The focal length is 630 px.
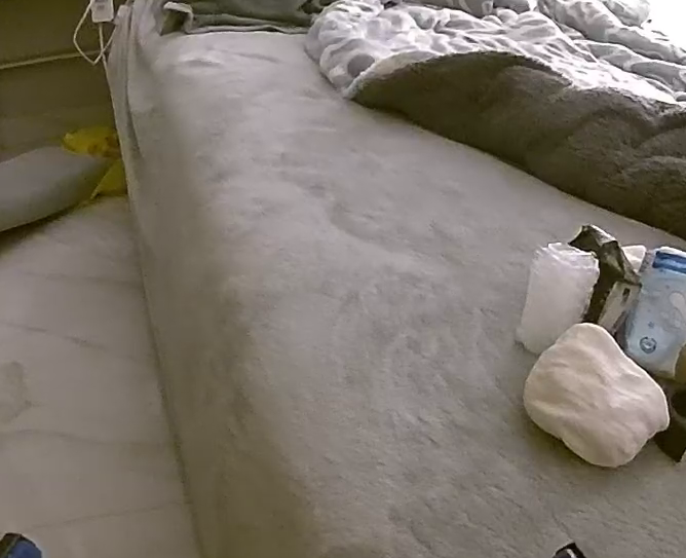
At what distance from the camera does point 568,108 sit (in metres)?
0.57

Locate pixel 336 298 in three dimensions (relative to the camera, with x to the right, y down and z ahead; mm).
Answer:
(-4, 12, 405)

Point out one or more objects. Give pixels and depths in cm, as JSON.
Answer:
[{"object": "bed", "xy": [399, 323], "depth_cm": 37.8}]

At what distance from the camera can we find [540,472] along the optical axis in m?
0.28

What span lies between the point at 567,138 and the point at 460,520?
43.0cm

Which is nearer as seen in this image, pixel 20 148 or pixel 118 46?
pixel 118 46

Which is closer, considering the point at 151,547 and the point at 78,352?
the point at 151,547

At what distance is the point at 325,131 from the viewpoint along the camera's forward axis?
67.0 cm

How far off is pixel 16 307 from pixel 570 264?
1065 millimetres

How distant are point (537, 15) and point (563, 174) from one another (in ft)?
3.04

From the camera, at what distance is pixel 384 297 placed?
40.2 centimetres

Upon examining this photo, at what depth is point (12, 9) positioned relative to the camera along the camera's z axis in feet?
4.88

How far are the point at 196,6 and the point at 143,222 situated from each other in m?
0.52

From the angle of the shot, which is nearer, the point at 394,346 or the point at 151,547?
the point at 394,346

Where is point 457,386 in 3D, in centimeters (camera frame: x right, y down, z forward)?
(6.1, 5.6, 32.9)

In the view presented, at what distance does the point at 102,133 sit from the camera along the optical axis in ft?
5.37

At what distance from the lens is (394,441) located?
30.0 centimetres

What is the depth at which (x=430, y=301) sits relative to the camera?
396 millimetres
